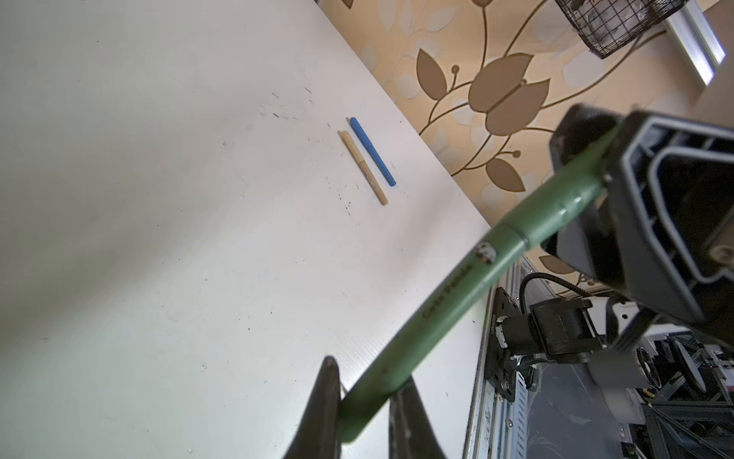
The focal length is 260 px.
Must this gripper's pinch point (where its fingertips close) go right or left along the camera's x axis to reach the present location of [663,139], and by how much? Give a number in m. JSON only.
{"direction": "right", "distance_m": 0.085}

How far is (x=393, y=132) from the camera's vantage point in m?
0.548

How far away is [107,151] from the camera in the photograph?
0.771ft

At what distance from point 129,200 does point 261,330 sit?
16.3 centimetres

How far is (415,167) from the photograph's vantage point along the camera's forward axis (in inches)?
21.44

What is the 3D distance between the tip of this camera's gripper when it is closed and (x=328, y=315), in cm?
21.5

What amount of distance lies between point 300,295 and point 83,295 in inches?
6.71

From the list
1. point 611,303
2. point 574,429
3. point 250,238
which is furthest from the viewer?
point 574,429

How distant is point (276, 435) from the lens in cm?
22.7

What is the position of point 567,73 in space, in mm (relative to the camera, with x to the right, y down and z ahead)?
(387, -280, 493)

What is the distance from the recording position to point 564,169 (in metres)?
0.080

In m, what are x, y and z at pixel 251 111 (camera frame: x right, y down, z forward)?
(-0.157, -0.150, 0.350)

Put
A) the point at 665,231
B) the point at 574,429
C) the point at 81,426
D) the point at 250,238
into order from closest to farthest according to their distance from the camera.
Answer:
the point at 665,231, the point at 81,426, the point at 250,238, the point at 574,429

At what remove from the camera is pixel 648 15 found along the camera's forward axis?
1.151 feet

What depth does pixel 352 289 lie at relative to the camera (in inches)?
13.17

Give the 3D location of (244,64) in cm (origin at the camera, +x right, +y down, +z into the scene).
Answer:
(-17.9, -22.6, 37.6)

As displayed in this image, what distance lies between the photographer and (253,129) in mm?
340

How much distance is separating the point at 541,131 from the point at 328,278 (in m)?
0.555

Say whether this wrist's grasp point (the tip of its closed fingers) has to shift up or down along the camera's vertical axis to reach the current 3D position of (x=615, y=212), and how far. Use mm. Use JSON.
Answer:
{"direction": "up", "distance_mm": 56}

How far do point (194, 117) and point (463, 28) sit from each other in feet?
1.760

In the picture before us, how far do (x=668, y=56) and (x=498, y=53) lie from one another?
0.856 ft

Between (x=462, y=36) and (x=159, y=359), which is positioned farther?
(x=462, y=36)

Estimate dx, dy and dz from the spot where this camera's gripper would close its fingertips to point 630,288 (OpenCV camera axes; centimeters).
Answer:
(10.8, -2.8, 1.0)

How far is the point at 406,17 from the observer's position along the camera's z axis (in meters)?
0.566

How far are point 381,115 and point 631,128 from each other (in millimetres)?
518

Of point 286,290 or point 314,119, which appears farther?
point 314,119

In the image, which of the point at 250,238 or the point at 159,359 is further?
the point at 250,238
